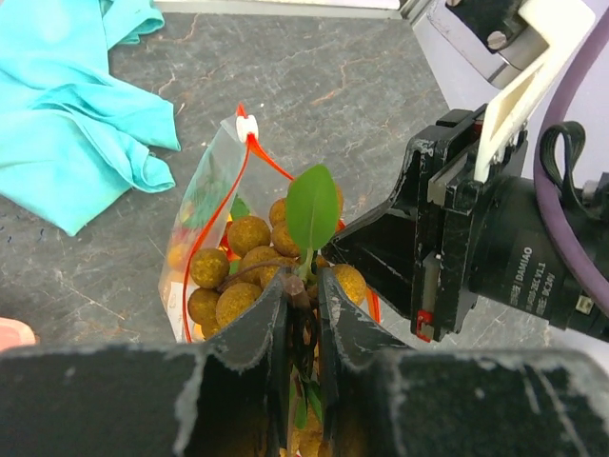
the yellow fruit near <248, 232>_width: 0.9 inches
the yellow fruit near <248, 232> distance from lens: 7.6 inches
